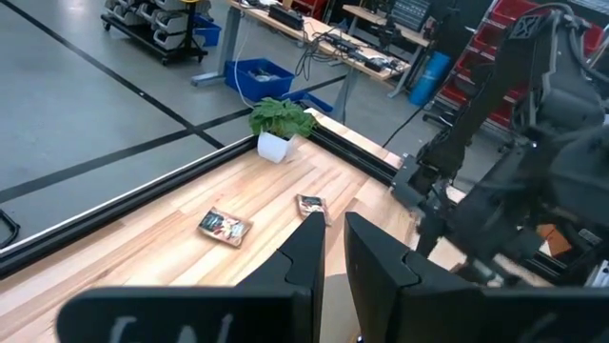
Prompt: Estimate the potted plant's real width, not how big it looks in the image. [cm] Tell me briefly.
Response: Probably around 11.6 cm.

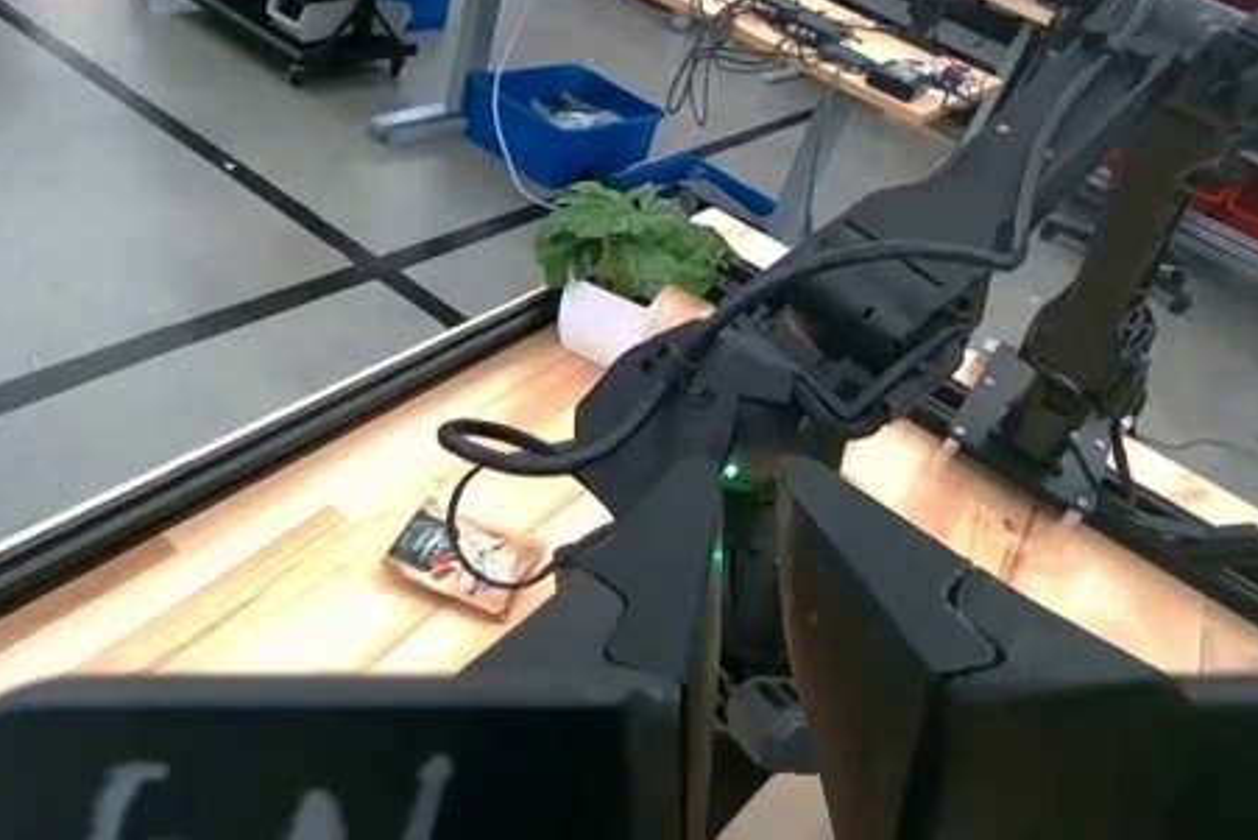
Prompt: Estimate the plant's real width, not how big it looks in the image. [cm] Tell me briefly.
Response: Probably around 7.8 cm.

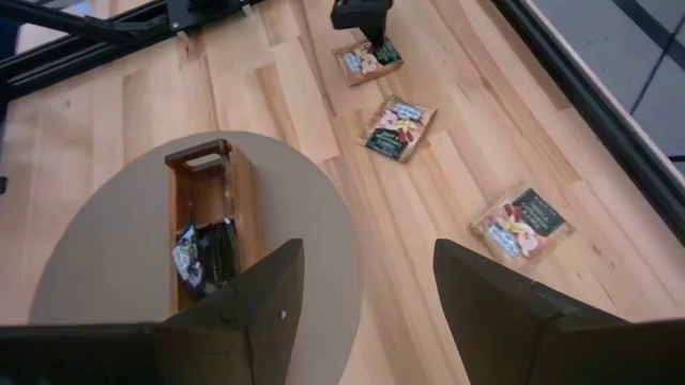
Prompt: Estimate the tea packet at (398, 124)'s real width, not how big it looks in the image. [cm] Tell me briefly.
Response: Probably around 6.1 cm.

